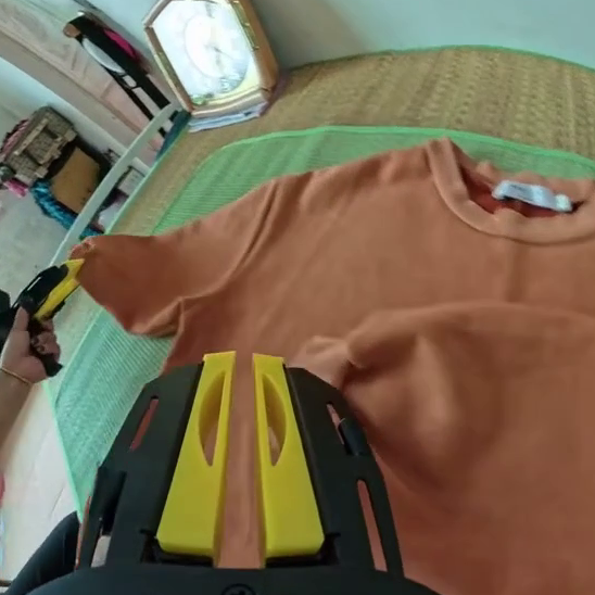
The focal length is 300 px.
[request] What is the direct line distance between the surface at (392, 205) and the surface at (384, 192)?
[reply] around 2.3 cm
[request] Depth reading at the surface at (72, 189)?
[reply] around 163.5 cm
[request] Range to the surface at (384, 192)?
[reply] around 33.3 cm
